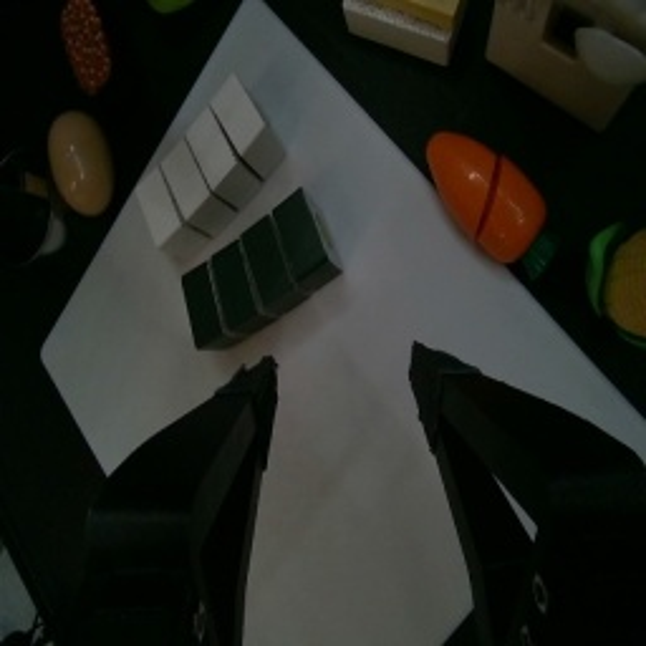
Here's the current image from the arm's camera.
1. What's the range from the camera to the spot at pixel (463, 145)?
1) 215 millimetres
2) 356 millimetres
1)
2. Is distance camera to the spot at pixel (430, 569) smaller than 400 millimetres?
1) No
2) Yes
2)
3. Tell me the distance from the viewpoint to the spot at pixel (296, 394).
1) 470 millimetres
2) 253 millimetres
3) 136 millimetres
2)
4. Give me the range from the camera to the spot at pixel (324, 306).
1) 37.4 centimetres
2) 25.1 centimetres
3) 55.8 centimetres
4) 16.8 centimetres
2)
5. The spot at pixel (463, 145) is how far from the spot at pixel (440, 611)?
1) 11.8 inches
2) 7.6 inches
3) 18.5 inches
2)
